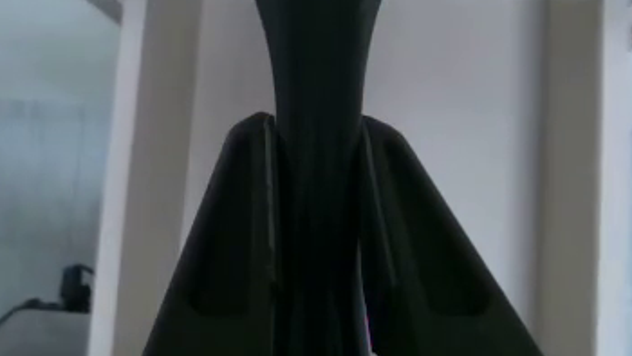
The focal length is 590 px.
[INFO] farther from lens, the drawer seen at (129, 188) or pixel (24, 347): Pixel (24, 347)
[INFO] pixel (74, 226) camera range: 37 inches
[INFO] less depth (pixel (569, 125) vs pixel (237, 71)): Pixel (569, 125)
